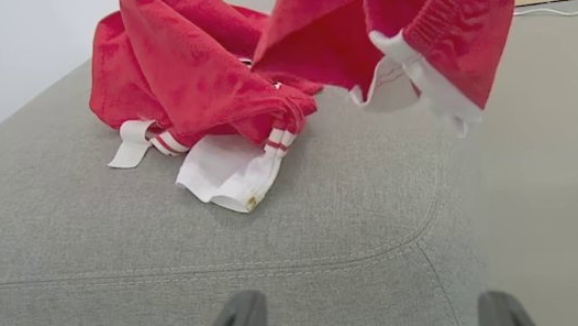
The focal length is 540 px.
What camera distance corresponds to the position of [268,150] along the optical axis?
1.169ft

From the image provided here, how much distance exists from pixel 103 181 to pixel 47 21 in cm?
46.6

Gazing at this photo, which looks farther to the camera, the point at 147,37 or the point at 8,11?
the point at 8,11

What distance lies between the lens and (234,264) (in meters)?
0.342

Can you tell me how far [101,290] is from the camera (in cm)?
36.4

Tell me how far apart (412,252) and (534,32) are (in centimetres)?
148.2

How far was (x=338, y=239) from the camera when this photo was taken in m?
0.332

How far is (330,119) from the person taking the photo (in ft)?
1.407

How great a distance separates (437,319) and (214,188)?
170 millimetres

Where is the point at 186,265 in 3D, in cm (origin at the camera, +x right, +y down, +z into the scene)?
(-6.4, 6.6, 35.0)

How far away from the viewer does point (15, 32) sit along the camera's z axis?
752mm

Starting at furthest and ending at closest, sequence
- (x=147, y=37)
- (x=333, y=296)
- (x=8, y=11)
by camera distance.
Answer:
(x=8, y=11), (x=147, y=37), (x=333, y=296)

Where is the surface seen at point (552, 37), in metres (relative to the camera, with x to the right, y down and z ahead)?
(0.753, -0.364, 1.496)

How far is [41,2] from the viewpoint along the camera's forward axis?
0.794m

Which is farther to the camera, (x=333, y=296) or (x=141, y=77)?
(x=141, y=77)

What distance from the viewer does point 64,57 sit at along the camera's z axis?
82.5 cm

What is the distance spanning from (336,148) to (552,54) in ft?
4.042

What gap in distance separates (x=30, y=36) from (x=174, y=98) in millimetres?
473

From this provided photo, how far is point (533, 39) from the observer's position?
1.527m

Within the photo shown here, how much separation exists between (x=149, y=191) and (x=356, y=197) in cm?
14.7

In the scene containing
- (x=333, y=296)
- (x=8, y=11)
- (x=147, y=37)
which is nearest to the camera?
(x=333, y=296)

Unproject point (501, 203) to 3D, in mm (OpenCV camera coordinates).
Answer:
(354, 65, 857)
